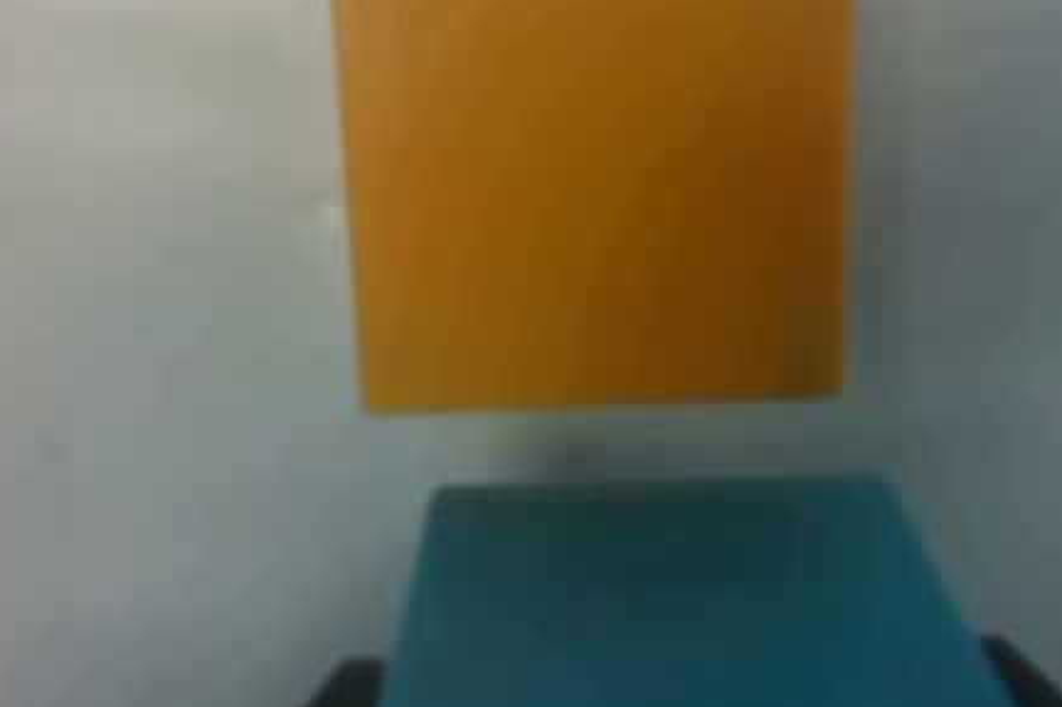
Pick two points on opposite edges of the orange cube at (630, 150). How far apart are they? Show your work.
Real size ≈ 3.8 cm
Endpoints: (346, 157), (846, 146)
Apparent size = √((846 - 346)² + (157 - 146)²) = 500 px
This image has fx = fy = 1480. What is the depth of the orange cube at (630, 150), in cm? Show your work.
Depth = focal length · real size / apparent size = 1480 · 3.8 / 500 = 11.2 cm
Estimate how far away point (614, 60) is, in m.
0.111
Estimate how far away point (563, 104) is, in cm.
11.2
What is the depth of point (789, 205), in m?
0.115
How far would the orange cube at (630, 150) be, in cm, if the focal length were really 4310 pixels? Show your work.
Depth = focal length · real size / apparent size = 4310 · 3.8 / 500 = 32.8 cm
